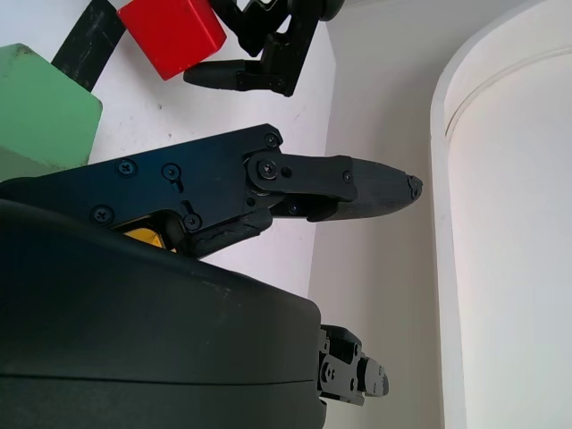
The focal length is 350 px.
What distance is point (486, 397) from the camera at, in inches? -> 24.3 in.
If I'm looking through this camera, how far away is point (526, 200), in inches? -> 29.8 in.
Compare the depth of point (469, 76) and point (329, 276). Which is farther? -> Point (469, 76).
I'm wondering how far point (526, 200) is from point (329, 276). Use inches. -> 18.1 in.
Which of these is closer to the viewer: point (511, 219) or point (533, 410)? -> Point (533, 410).
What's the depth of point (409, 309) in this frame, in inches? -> 27.6 in.
